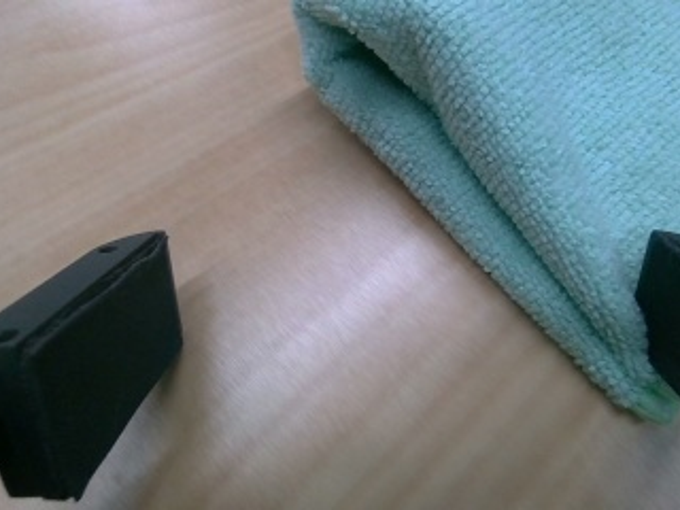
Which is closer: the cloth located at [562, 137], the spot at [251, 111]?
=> Going with the cloth located at [562, 137].
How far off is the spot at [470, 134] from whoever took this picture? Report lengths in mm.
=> Estimated at 85 millimetres.
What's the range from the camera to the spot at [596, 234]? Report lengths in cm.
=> The depth is 8.2 centimetres.
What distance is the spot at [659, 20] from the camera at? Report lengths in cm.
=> Depth: 10.2 centimetres.
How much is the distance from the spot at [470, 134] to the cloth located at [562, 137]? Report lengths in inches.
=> My estimate is 0.8 inches.
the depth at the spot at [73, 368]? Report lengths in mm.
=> That's 62 millimetres.
